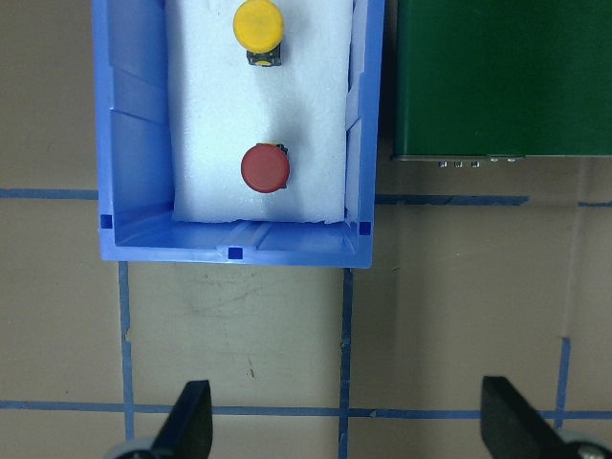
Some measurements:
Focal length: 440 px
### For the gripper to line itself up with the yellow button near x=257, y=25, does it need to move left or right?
left

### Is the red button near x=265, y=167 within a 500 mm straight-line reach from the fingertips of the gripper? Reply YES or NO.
YES

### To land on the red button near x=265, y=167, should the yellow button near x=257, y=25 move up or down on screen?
down

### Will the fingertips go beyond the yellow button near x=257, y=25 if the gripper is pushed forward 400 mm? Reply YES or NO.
YES

